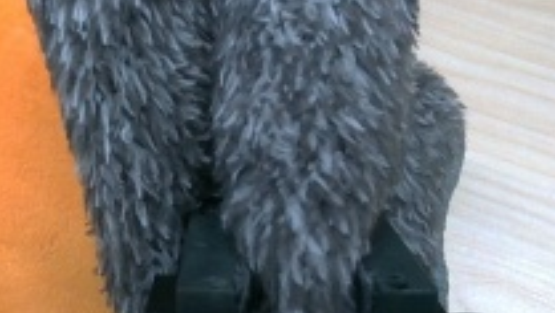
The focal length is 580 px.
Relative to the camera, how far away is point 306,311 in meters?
0.07

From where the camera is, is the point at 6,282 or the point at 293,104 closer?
the point at 293,104

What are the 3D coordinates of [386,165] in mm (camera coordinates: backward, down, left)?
(-86, 2, -16)

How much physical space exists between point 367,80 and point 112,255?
4.7cm

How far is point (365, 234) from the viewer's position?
0.269 feet

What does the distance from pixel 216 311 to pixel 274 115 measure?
29 mm

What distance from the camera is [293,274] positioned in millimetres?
76

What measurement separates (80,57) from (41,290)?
0.05m

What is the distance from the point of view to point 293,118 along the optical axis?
83 mm

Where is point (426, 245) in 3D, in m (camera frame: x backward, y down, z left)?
(-0.110, 0.017, -0.028)

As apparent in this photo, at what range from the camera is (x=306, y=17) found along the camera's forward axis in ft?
0.28

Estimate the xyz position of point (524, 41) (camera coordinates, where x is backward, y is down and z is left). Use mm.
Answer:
(-279, -52, -113)

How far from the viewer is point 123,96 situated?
0.09 metres

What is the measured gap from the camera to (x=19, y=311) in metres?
0.11

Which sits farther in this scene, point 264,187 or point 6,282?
point 6,282

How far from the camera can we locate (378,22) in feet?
0.29

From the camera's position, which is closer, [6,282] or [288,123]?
[288,123]

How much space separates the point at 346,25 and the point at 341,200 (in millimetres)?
26

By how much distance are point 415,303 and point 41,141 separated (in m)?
0.07

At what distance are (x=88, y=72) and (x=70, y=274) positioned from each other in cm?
4.3

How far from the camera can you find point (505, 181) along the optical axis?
0.778 ft
